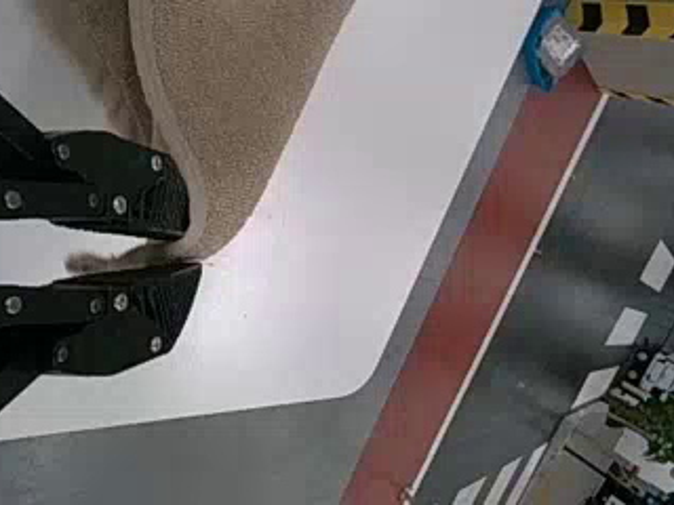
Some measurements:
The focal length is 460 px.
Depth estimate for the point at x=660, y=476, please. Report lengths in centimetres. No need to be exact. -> Roughly 769 centimetres.
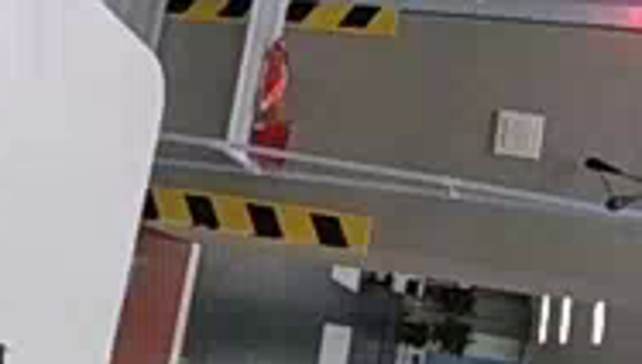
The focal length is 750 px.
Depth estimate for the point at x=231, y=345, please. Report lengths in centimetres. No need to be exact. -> Roughly 386 centimetres.
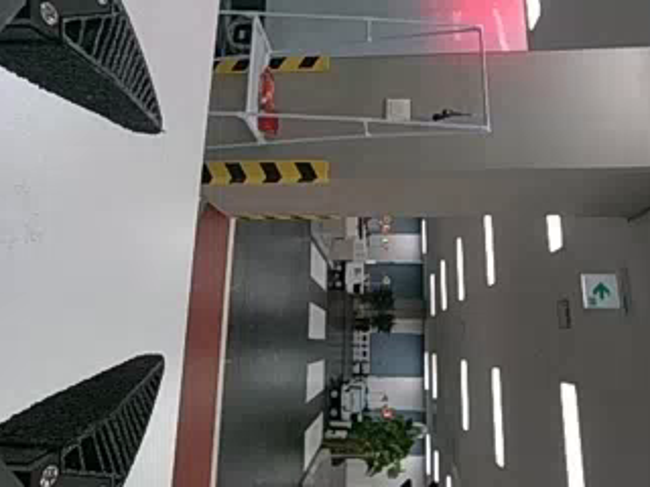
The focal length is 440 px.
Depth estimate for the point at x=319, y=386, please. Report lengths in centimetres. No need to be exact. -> Roughly 775 centimetres.
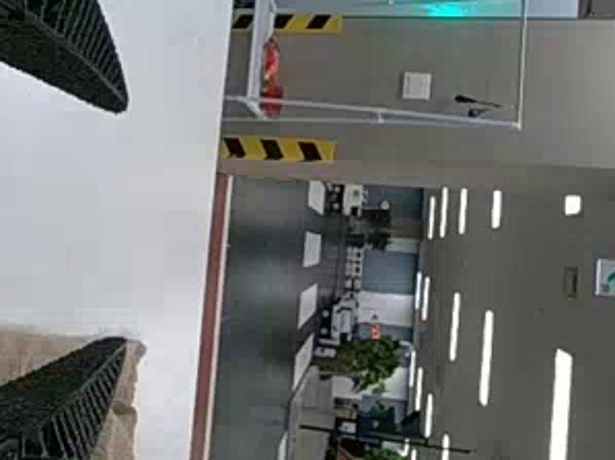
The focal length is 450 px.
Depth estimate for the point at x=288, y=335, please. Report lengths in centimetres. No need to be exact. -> Roughly 605 centimetres.
